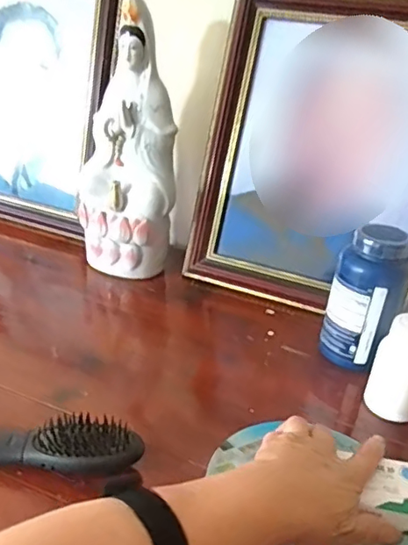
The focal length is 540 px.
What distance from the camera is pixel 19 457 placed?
0.428 metres

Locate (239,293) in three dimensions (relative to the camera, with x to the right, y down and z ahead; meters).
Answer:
(0.050, 0.030, 0.752)

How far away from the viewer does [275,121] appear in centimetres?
70.3

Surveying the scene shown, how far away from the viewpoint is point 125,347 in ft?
2.589

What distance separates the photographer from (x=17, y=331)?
1028mm

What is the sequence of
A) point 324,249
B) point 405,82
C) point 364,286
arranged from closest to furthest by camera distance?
point 364,286 < point 405,82 < point 324,249

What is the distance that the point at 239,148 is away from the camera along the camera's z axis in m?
0.725

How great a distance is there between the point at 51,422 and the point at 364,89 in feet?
1.679

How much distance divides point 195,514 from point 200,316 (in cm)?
50.3

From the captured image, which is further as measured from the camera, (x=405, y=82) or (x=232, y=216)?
(x=232, y=216)

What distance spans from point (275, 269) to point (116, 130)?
272 mm

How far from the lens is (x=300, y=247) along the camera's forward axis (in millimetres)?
709

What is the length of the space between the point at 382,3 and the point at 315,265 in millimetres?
309

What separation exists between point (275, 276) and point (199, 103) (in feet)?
0.920

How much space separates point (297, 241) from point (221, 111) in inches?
7.71

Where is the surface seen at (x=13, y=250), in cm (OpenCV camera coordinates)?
(-34.3, -3.9, 97.2)

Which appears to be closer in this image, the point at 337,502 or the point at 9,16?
the point at 337,502

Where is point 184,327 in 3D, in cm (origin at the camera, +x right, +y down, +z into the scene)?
(-2.9, 8.2, 79.3)

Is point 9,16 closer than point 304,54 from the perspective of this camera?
No

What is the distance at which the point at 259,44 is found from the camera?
71.1 cm

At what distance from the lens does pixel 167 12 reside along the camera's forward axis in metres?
0.767

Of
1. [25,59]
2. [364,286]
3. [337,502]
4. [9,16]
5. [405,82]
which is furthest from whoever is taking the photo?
[25,59]

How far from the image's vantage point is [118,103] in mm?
684
